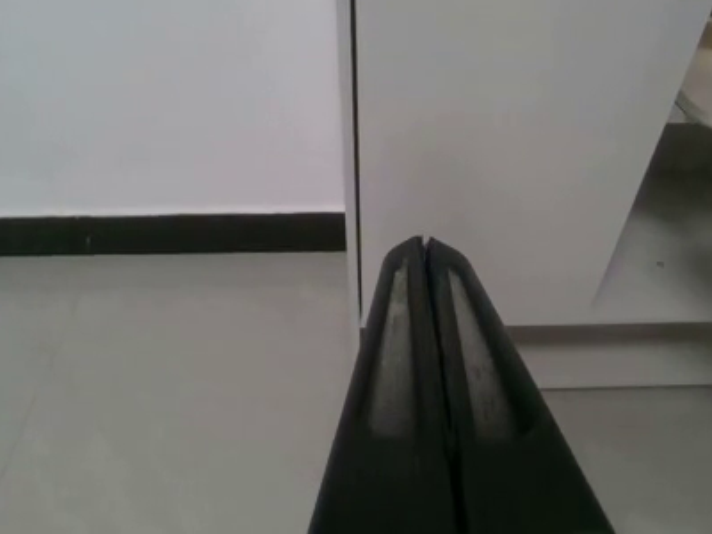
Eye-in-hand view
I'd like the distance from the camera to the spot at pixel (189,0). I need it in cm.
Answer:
69.5 cm
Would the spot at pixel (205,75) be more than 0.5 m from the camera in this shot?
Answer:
yes
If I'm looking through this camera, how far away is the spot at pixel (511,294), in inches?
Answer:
24.6 in
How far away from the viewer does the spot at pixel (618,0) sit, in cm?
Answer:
41.2 cm
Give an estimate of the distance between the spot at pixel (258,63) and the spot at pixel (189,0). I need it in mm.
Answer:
104 mm
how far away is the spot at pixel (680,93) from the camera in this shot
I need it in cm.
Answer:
56.6 cm
